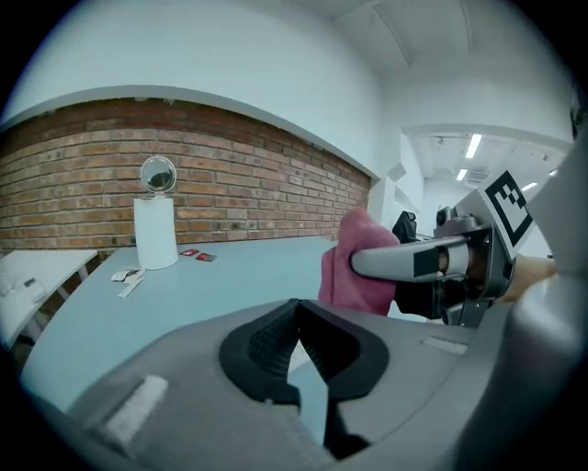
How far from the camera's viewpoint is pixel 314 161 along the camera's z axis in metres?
0.933

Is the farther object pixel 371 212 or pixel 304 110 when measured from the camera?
pixel 371 212

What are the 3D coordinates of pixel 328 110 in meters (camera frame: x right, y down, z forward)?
(0.221, -0.822, 0.751)

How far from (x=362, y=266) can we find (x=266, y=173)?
75.4 centimetres

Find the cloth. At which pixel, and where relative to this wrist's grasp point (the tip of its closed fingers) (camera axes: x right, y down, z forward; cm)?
[359,292], offset (5.4, 0.6, 1.0)

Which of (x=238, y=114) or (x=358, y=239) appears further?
(x=238, y=114)

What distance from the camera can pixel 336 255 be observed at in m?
0.142

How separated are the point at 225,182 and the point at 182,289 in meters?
0.525

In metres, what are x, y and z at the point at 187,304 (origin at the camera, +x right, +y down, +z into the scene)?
(-0.231, 0.157, 0.231)

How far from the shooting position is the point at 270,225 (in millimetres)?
822

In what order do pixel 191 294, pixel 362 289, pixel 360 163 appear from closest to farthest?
pixel 362 289, pixel 191 294, pixel 360 163

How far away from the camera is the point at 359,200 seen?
1403 mm

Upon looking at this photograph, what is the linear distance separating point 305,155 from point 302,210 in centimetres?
37.7

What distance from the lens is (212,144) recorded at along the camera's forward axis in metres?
0.539

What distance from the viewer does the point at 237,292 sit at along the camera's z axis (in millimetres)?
310

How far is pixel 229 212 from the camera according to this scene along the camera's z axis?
661 mm

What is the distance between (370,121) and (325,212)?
1.121 meters

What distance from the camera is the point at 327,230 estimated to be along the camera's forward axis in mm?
1156
